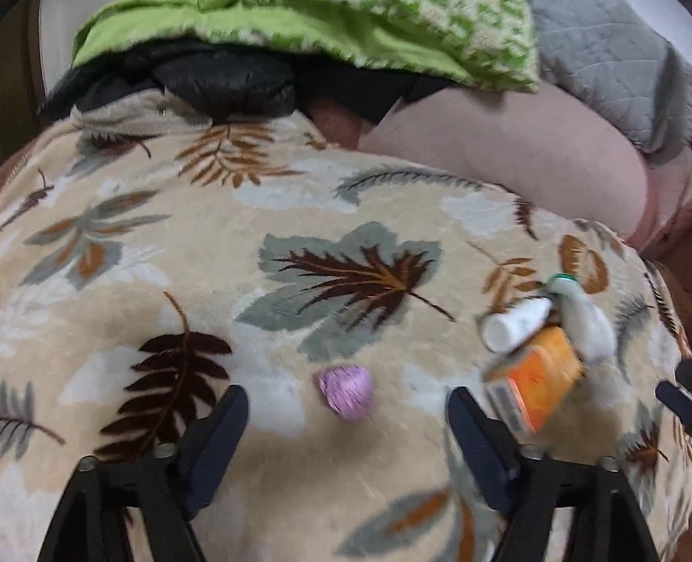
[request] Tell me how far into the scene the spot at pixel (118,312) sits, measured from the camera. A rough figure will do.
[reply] 17 centimetres.
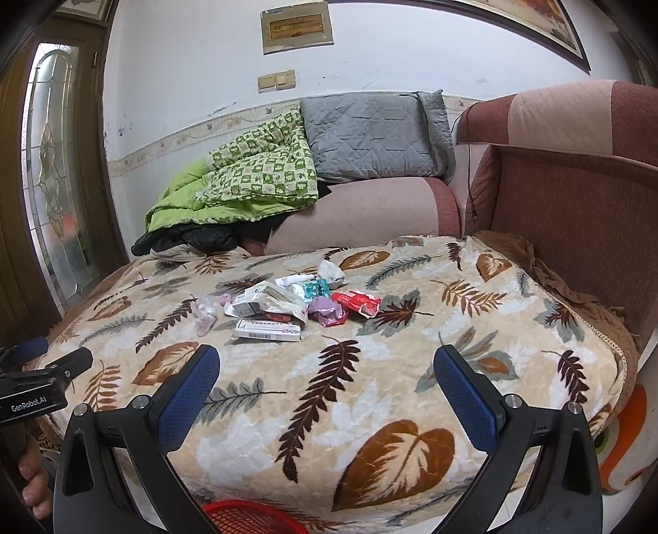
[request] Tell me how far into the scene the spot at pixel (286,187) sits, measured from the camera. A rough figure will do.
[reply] 79 centimetres.
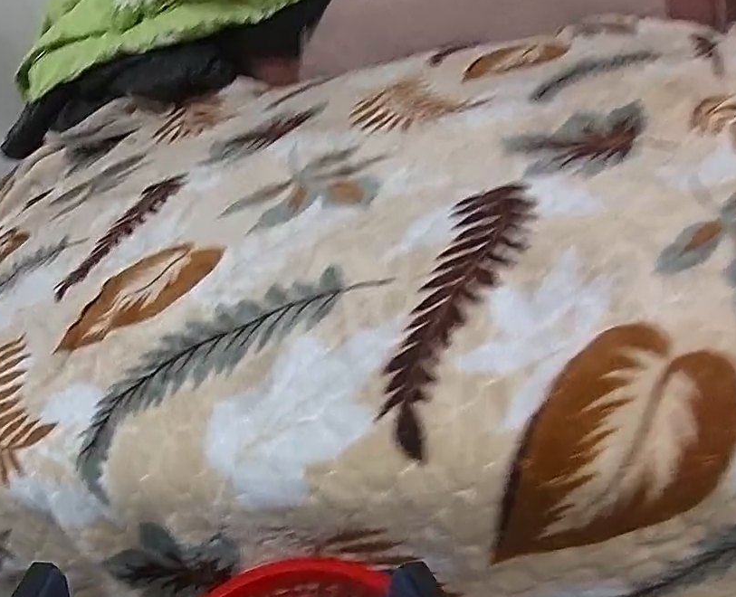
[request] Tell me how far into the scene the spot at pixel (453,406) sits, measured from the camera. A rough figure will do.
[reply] 28 centimetres.
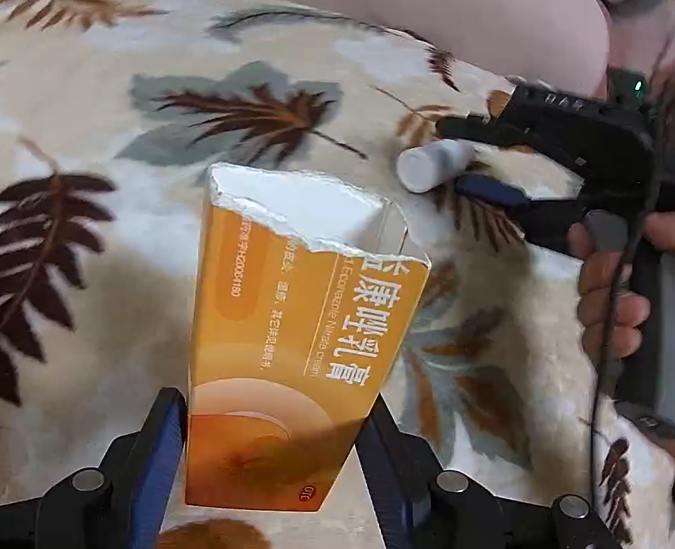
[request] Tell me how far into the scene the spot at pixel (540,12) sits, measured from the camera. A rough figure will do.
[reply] 50 centimetres.
